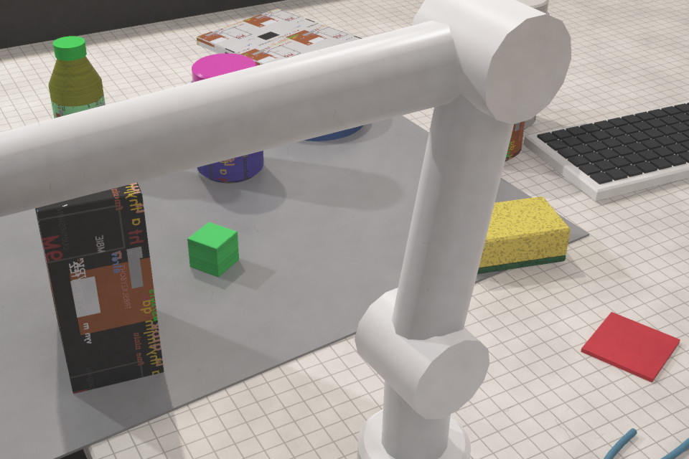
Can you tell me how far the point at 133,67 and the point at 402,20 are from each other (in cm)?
39.8

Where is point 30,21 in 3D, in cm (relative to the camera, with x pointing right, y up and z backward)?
(-41.9, 27.7, -124.6)

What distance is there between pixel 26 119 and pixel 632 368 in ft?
2.374

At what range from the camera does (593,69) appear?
1.214m

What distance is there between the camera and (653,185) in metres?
0.960

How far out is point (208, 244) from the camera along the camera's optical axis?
31.70 inches

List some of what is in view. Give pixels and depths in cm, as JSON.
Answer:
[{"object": "sponge", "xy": [524, 236], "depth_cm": 81.8}, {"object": "tile", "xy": [631, 346], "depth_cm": 74.6}]

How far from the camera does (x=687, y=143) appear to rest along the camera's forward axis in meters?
1.011

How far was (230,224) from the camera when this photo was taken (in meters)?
0.889

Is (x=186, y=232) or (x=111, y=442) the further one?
(x=186, y=232)

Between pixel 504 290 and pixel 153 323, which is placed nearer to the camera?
pixel 153 323

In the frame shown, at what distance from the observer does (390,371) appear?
0.555 metres

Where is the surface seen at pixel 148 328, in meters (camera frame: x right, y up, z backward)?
(-0.144, -0.073, -0.687)

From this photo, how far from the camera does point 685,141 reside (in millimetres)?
1018

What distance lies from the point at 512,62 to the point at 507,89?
0.047 feet

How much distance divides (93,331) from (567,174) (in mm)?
526

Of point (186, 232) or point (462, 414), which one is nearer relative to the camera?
point (462, 414)

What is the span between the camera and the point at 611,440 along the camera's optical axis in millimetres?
665
